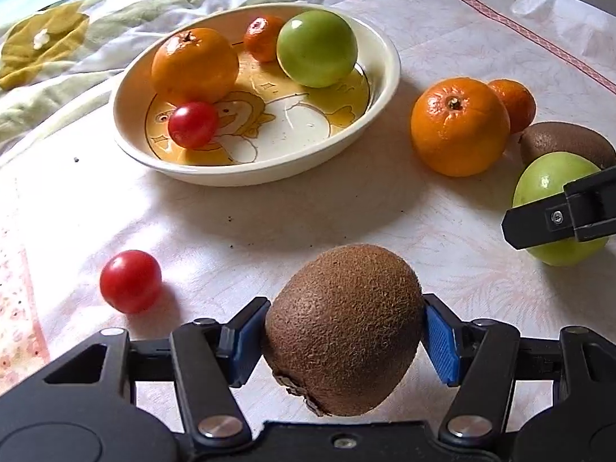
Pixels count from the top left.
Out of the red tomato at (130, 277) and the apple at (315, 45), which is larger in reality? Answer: the apple
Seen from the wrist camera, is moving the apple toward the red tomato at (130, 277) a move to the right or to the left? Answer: left
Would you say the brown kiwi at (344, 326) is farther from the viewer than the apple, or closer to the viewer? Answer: closer
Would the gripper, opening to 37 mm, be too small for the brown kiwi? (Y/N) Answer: Y
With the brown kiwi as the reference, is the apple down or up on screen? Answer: up
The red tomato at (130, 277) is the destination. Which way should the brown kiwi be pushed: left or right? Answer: left
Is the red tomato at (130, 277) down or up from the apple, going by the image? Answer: down
